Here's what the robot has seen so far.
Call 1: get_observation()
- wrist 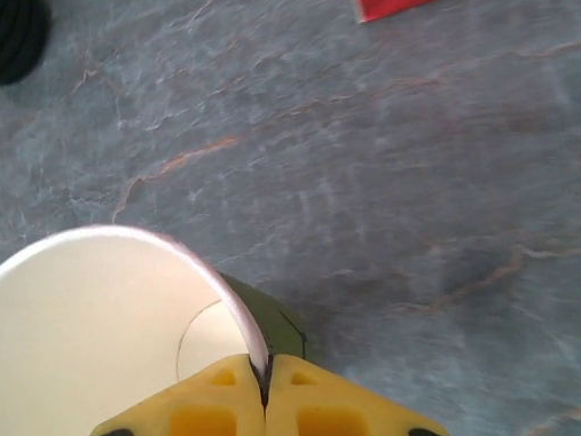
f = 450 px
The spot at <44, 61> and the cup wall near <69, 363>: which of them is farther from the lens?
The spot at <44, 61>
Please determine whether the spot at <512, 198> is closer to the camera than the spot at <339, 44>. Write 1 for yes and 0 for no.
1
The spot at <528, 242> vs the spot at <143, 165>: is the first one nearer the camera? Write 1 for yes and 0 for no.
1
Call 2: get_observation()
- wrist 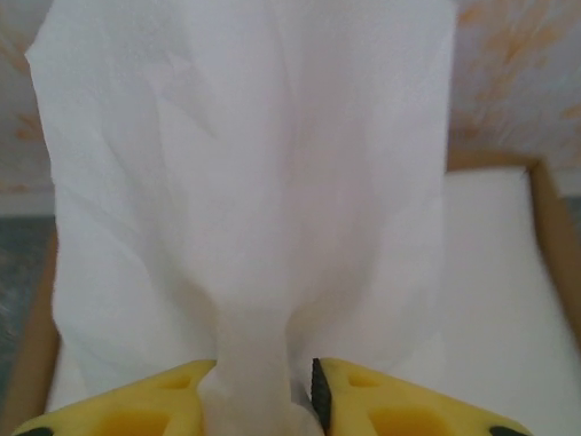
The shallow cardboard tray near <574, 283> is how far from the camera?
Approx. 17.8 cm
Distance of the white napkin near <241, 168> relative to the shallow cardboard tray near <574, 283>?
Approx. 14.9 cm
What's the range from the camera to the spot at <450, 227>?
Approx. 19.6 cm
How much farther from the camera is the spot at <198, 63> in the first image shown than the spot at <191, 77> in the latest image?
17.1 cm
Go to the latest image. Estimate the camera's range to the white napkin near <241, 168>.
Approx. 9.8 cm
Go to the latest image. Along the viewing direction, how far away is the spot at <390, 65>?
Approx. 11.9 cm
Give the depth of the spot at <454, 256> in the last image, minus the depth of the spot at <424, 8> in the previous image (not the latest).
-3.4 cm
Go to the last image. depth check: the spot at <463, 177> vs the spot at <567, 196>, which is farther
The spot at <567, 196>
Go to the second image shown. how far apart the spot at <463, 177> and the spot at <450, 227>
Approx. 2.5 cm
